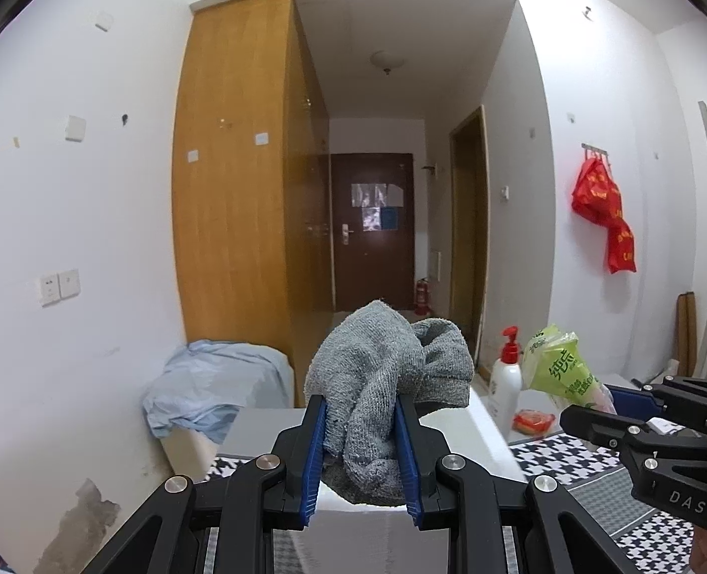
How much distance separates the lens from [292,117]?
4.719 feet

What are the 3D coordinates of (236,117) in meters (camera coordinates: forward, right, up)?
(1.230, -0.545, 0.818)

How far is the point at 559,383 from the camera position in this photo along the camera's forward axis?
0.135m

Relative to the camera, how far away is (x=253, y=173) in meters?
1.286

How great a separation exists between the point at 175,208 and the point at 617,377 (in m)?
1.831

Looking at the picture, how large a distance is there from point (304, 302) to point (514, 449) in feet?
5.055

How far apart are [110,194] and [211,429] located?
3.158ft

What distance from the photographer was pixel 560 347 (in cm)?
14.0

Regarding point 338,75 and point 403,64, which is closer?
point 403,64

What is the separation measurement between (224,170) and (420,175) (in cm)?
289.2

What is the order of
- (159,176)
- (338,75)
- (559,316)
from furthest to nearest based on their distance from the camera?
1. (338,75)
2. (559,316)
3. (159,176)

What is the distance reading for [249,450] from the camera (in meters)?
0.426

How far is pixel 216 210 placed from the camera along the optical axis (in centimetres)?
131.5

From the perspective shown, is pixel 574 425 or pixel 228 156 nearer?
pixel 574 425

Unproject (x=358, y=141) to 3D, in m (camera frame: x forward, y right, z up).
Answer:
(3.596, 0.052, 1.843)

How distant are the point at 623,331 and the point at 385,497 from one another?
1979mm

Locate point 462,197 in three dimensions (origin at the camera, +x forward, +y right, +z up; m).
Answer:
(2.620, 0.977, 0.838)

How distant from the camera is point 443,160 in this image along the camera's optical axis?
293.1 cm

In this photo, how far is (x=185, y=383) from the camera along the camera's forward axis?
42.98 inches

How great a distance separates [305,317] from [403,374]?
5.784ft

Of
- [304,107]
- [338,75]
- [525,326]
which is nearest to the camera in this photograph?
[525,326]

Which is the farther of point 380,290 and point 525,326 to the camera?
point 380,290

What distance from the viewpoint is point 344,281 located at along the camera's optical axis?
3.902 meters
